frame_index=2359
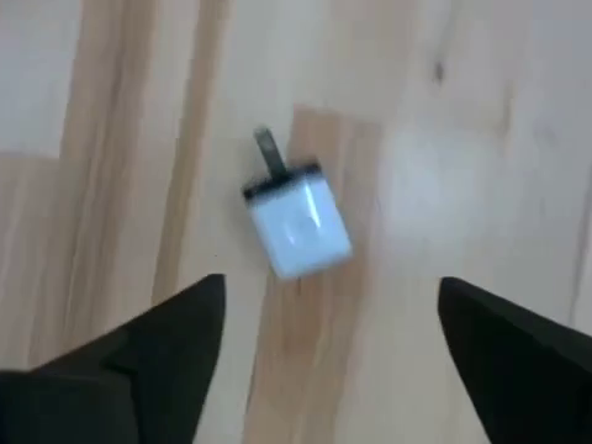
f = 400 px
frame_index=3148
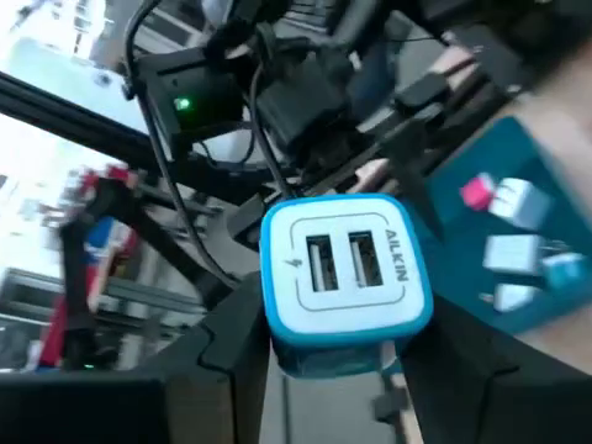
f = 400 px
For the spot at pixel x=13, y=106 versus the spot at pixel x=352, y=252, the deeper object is the spot at pixel x=13, y=106.
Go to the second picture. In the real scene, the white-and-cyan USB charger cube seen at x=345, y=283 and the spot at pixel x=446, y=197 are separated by 43.5 centimeters, point to point.
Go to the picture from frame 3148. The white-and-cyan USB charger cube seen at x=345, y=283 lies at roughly 7.9 centimeters from the camera.
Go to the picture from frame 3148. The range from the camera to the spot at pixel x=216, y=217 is 428.8 centimeters.
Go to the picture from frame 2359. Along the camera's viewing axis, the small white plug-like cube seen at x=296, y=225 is 13.9 centimeters out.
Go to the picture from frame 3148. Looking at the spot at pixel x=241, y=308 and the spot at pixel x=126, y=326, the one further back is the spot at pixel x=126, y=326.
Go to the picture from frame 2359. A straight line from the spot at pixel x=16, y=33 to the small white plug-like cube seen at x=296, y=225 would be 13.1 centimeters long.
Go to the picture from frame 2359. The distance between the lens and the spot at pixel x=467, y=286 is 9.8 centimeters.
